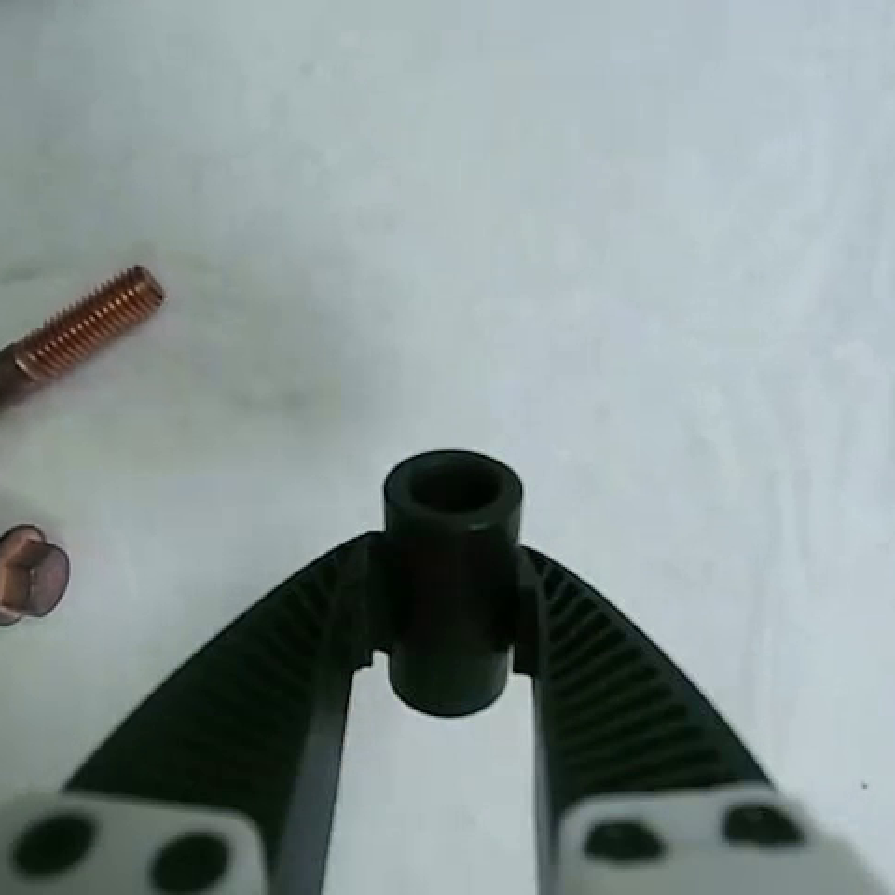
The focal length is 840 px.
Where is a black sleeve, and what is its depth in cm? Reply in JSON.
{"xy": [452, 532], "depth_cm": 11.6}
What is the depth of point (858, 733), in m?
0.185
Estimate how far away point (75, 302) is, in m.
0.172
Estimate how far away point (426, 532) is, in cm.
11.8
